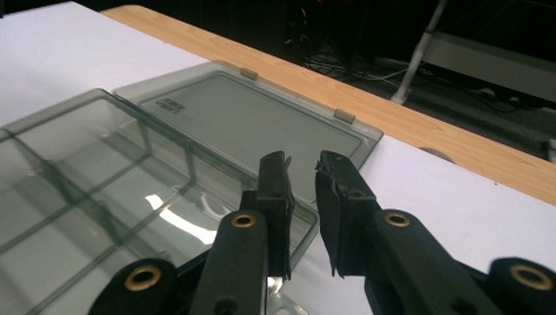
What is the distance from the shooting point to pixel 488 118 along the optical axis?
152.5 cm

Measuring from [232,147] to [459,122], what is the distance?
1.585 meters

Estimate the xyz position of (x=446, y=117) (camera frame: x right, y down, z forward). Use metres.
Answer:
(0.891, -0.211, 1.495)

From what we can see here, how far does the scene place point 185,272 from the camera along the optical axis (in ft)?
0.203

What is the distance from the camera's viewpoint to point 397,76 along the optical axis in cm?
171.9

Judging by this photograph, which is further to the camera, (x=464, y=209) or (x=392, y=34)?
(x=392, y=34)

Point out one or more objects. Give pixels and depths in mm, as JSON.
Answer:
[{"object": "lid", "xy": [249, 112], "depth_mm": 283}]

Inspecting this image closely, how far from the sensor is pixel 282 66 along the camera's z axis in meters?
0.399

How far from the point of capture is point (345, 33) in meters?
1.521

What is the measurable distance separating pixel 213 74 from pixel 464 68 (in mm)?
1456

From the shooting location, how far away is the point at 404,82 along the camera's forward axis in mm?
1478

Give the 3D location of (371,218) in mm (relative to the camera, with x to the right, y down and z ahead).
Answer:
(24, 16, 73)

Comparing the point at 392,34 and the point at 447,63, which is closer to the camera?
the point at 447,63

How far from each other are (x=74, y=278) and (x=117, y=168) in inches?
3.28

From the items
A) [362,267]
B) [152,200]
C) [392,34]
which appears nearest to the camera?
[362,267]

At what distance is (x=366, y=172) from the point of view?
24.0 cm

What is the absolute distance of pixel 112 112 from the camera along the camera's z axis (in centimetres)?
23.0

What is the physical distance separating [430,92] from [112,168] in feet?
5.924
